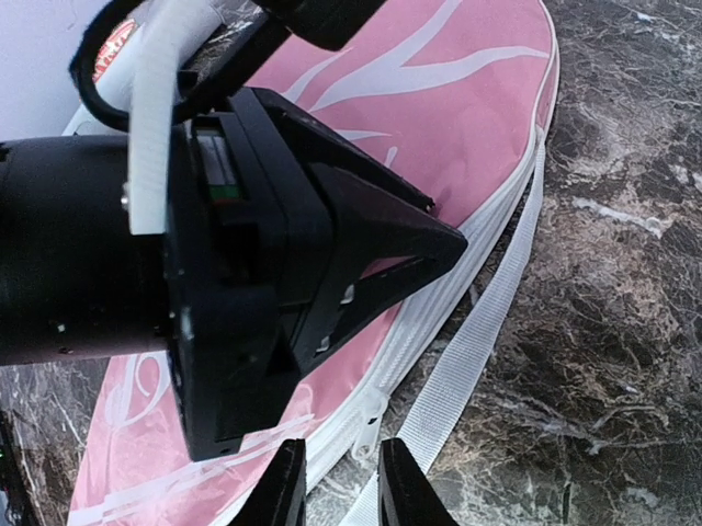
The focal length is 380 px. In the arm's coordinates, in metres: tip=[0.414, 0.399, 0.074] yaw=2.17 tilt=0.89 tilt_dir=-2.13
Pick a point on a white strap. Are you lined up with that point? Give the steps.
White strap: at (442, 400)
Spot straight below the gripper: (406, 433)
Gap right in the image: about 0.016 m
Gap up in the image: about 0.012 m
Image right, in the arm's axes = (cos(yaw), sin(yaw)) = (cos(2.17), sin(2.17)) = (-0.564, 0.826)
Image up, in the arm's axes = (-sin(yaw), cos(yaw)) = (-0.826, -0.564)
Move = gap right * image right + gap up * image up = 0.016 * (-0.564, 0.826) + 0.012 * (-0.826, -0.564) = (-0.019, 0.006) m
New position = tip + move = (0.414, 0.399) + (-0.019, 0.006) = (0.395, 0.405) m
Distance to move = sqrt((-0.019)^2 + 0.006^2) = 0.01992 m
Lined up (within 0.02 m)? 0.01992 < 0.02, so yes
